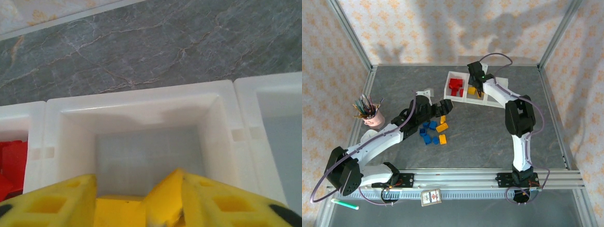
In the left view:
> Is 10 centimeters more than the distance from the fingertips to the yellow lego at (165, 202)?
Yes.
